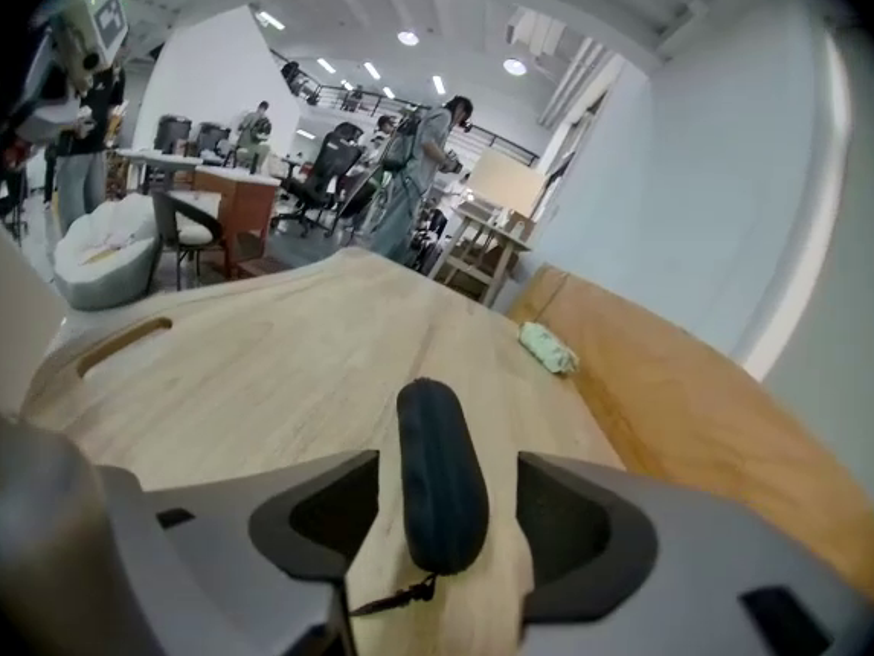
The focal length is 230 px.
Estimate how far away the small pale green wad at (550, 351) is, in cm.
57.7
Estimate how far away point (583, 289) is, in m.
0.775
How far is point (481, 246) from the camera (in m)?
2.285
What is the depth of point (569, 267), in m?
1.062
